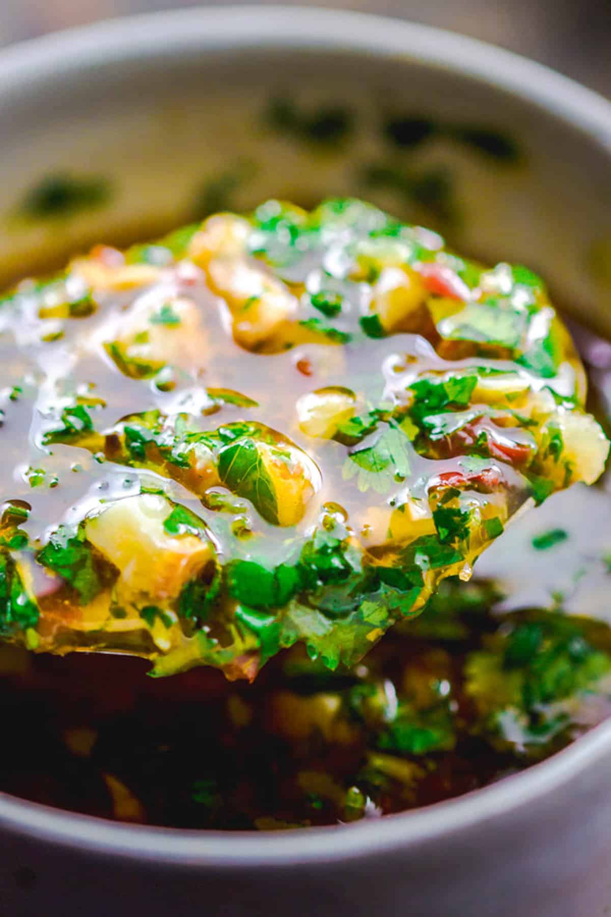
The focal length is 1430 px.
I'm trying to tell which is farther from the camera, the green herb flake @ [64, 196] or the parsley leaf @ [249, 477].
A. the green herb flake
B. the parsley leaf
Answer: A
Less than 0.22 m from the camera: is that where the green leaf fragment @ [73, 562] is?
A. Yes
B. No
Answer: A
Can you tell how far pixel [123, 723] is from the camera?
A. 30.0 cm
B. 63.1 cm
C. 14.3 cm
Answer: C
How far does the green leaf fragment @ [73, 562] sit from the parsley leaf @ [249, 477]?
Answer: 1.7 cm
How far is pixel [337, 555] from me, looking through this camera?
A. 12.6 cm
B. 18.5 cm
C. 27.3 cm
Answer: A
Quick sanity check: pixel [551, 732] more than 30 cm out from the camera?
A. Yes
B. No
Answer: B
